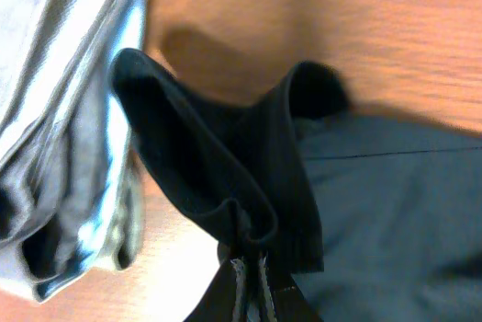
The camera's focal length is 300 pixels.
Prompt: What is the fingertip distance to the black garment at (429, 193)? Measure in cm. Round it. Return JSON.
Response: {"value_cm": 15}

